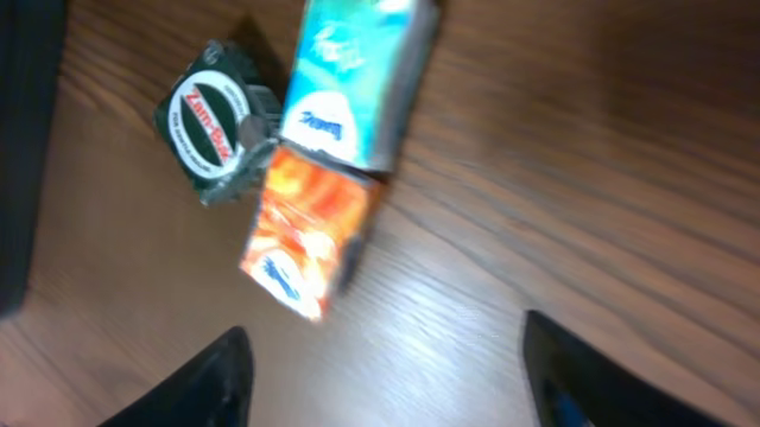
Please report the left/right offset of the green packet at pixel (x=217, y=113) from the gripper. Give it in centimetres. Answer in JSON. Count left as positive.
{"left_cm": 8.3}

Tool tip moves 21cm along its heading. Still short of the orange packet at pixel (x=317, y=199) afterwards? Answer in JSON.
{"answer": false}

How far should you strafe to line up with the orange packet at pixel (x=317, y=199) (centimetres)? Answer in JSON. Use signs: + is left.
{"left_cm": 2.7}

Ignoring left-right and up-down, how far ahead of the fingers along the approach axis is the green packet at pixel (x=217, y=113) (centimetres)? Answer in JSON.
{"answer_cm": 13.0}

